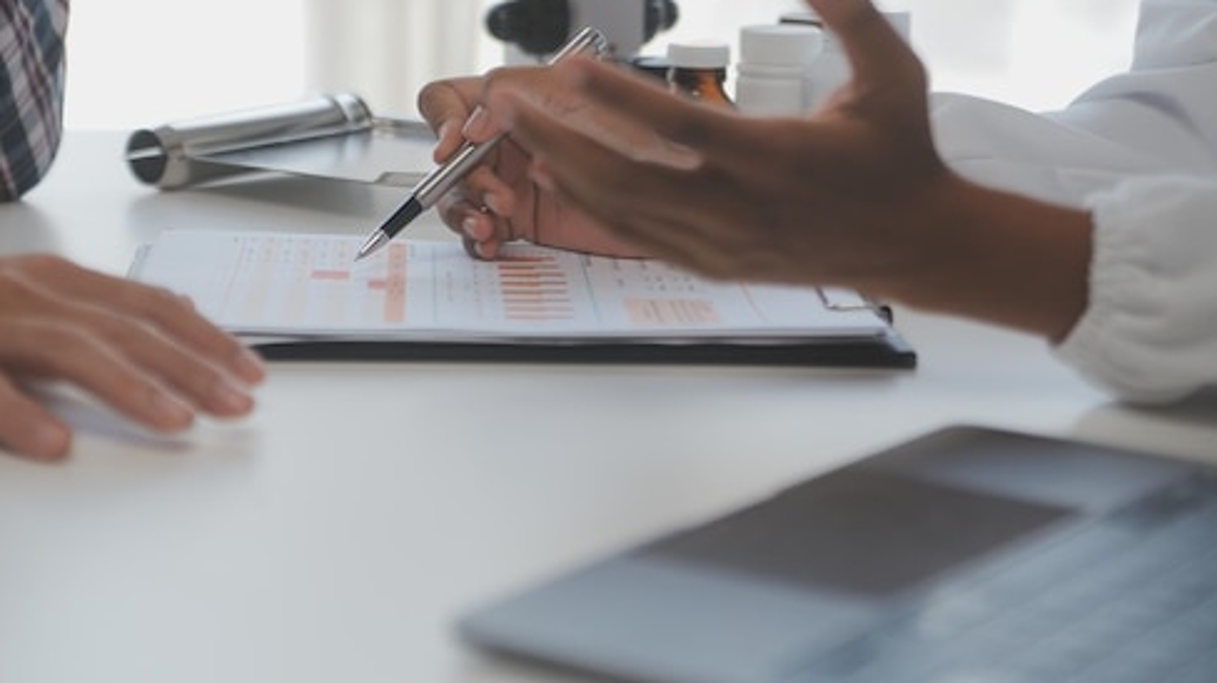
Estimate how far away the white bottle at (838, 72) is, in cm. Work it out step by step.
Endpoints: (778, 23), (911, 23)
Physical span: about 8.4 cm
Span in pixels = 911 - 778 = 133 px
Focal length: about 2070 px
Distance = focal length * physical span / span in pixels = 2070 * 8.4 / 133 = 130.7 cm
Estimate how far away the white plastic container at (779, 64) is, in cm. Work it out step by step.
Endpoints: (777, 23), (777, 117)
Physical span: about 5.9 cm
Span in pixels = 117 - 23 = 94 px
Distance = focal length * physical span / span in pixels = 2070 * 5.9 / 94 = 129.9 cm
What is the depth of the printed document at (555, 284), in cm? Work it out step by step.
Endpoints: (140, 279), (877, 313)
Physical span: about 38.7 cm
Span in pixels = sqrt((877 - 140)^2 + (313 - 279)^2) = 738 px
Distance = focal length * physical span / span in pixels = 2070 * 38.7 / 738 = 108.5 cm
